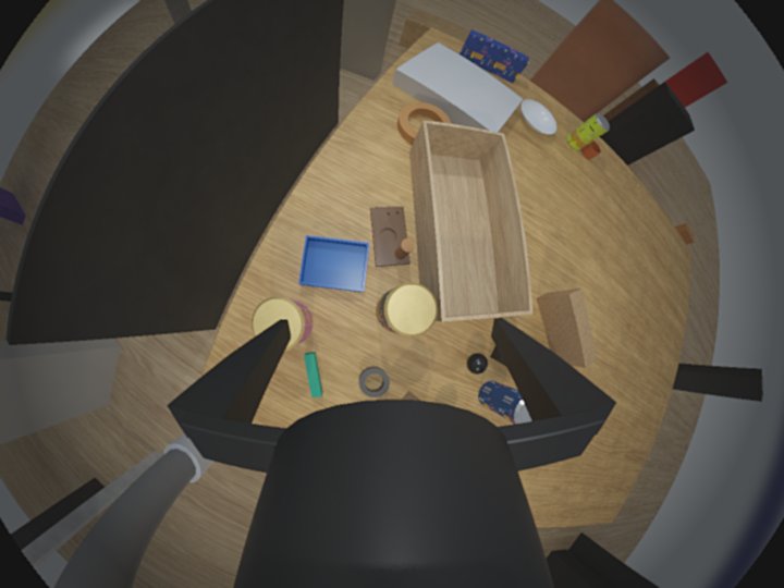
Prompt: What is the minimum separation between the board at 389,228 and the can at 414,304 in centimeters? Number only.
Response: 4.2

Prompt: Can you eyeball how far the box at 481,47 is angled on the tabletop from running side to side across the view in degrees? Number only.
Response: 16

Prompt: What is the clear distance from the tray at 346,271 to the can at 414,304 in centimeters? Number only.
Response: 2.9

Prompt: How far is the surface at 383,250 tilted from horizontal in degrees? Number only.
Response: 1

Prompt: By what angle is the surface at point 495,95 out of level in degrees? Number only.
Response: 0

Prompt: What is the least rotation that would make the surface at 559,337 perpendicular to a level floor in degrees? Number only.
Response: 0

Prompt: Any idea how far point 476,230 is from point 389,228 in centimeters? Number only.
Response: 17.1

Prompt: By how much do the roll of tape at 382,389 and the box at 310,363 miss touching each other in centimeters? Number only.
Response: 6.3

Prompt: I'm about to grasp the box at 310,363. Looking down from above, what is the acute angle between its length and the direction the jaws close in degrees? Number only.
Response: 82

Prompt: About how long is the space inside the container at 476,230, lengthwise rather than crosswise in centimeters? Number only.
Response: 31.9

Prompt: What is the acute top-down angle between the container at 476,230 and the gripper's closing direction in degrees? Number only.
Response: 87

